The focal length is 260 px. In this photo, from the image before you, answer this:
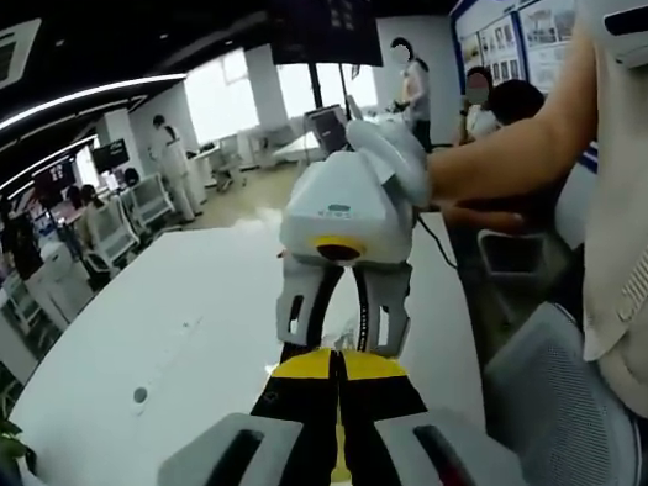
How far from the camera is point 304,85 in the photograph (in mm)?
4197

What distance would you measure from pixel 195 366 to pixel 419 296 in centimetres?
46.7

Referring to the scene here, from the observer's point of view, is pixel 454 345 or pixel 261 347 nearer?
pixel 454 345

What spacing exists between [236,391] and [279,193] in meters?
3.431

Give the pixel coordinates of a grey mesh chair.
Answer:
(565, 413)

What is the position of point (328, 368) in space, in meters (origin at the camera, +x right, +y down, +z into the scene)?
(0.002, 0.050, 0.096)

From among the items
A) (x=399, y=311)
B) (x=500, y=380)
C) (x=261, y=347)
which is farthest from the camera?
(x=261, y=347)

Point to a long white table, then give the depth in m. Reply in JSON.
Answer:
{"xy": [170, 339], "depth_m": 0.502}

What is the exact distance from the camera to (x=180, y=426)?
1.032ft

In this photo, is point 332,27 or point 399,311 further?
point 332,27

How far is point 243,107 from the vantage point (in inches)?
179.36

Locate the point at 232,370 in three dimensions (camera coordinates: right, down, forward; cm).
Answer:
(-16.8, 23.4, 41.8)

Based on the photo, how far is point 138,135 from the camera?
5.002 meters

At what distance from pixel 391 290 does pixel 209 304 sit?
0.552 m

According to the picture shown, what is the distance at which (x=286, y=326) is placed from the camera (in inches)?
6.97

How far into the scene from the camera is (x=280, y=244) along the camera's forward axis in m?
0.782

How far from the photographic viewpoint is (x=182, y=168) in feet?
10.249

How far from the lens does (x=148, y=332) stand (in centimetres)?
53.0

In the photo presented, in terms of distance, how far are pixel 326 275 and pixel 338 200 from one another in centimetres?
7.2
